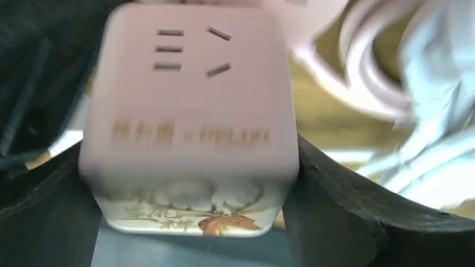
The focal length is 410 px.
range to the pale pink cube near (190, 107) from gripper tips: 1.6 in
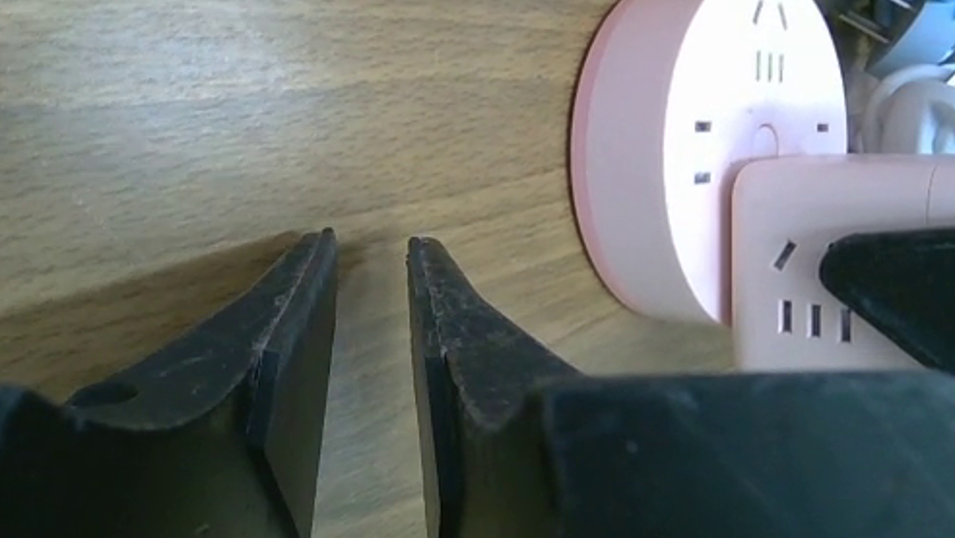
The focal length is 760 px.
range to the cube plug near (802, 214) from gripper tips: 4.0 in
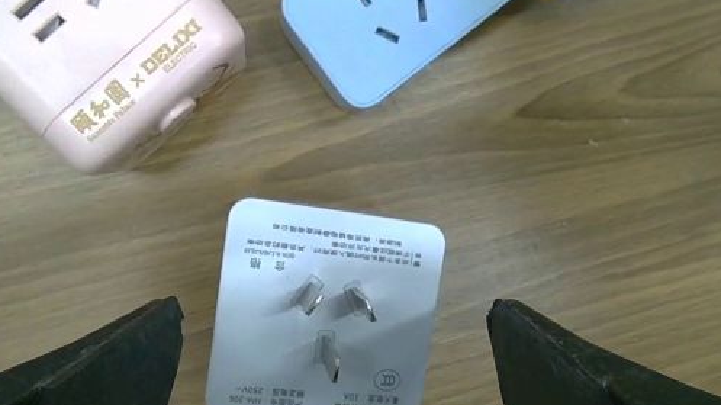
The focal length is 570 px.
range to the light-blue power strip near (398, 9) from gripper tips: 3.7 in
